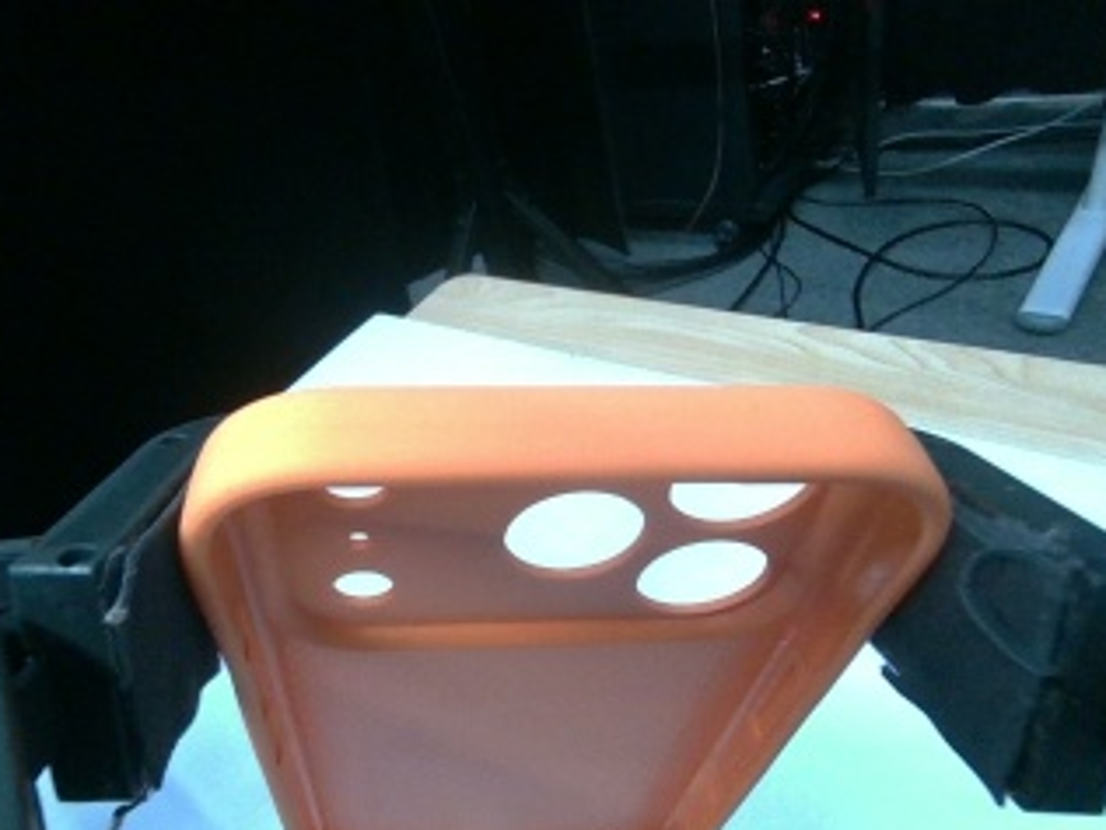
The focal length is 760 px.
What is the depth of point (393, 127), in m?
1.47
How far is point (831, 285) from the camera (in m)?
1.52
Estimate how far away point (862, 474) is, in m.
0.07
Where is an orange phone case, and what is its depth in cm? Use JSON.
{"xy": [540, 639], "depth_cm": 8.8}
